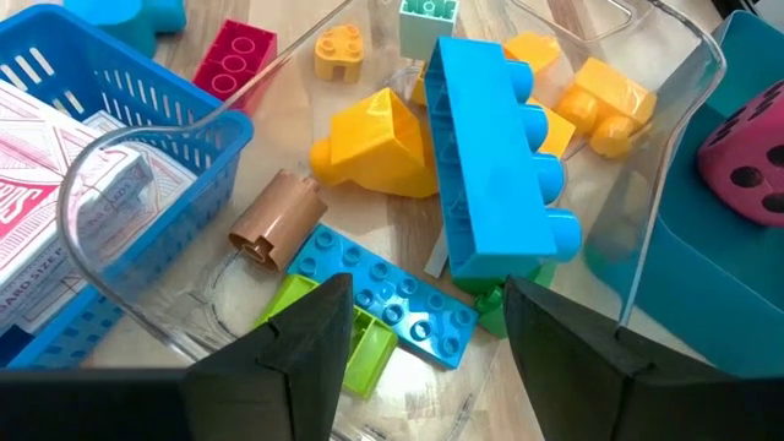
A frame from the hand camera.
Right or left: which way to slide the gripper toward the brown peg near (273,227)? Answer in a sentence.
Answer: To reach the brown peg near (273,227), the hand has to go left.
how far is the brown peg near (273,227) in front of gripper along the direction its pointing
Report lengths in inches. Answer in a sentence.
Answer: The fingertips would draw even with the brown peg near (273,227) after a forward move of 3.0 inches.
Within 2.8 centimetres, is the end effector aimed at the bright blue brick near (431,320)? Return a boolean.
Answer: False
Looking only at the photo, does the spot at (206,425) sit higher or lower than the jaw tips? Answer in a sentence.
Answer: The spot at (206,425) is lower in the photo.
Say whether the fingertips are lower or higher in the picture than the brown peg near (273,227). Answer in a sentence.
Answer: The fingertips are lower in the picture.
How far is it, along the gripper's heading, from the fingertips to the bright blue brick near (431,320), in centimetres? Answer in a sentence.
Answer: Measured along the approach axis, the fingertips are short of the bright blue brick near (431,320) by 7.6 centimetres.
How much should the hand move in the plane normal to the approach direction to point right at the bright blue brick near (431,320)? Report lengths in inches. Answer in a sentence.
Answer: To center the bright blue brick near (431,320) on the tool axis, the gripper moves 0.4 inches to the right and 2.4 inches down.
